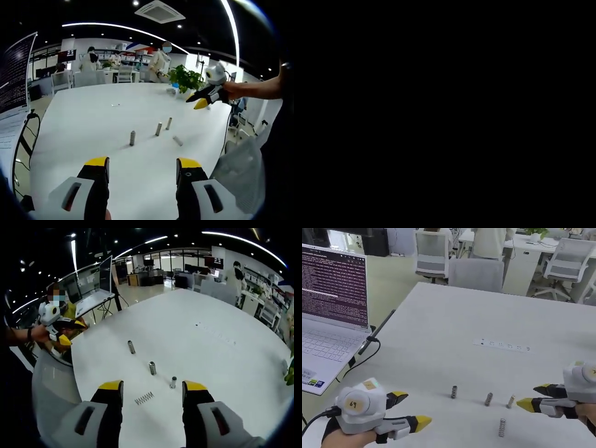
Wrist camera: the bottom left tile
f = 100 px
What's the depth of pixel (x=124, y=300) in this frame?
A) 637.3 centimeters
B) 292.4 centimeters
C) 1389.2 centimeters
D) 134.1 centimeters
B
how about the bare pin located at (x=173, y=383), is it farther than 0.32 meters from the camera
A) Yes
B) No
B
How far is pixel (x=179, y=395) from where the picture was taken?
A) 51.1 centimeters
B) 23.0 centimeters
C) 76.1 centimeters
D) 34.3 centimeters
B
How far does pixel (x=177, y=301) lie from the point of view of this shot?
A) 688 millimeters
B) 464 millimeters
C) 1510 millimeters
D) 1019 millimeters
A
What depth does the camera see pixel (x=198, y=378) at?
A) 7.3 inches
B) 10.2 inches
B
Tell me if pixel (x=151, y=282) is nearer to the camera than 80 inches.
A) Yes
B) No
B
